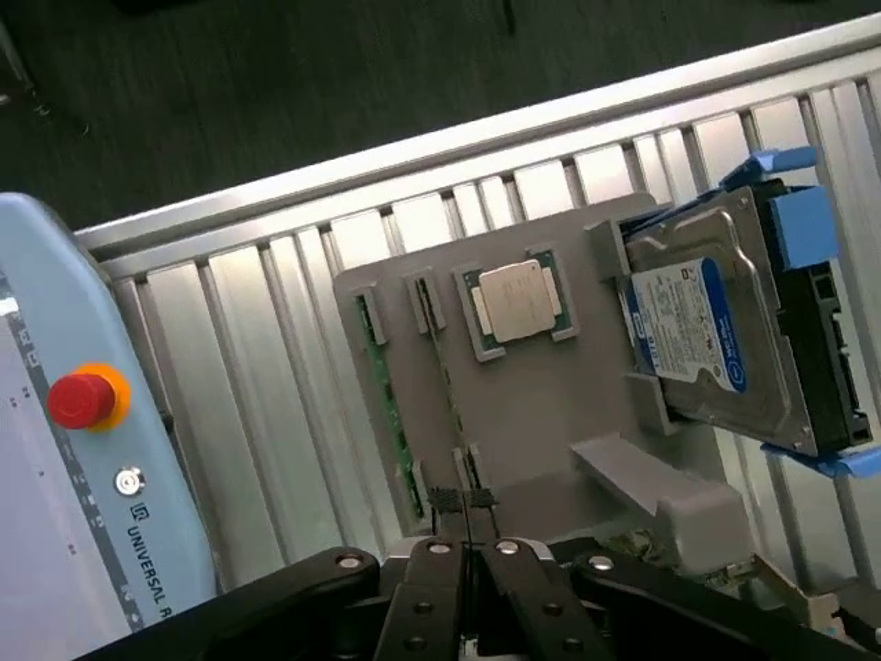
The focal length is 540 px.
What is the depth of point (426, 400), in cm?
33.5
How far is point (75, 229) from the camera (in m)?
1.150
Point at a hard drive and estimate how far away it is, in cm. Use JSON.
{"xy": [733, 322], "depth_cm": 21.9}
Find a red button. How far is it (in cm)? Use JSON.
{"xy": [80, 400], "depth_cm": 27.3}
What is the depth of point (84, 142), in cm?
115.2
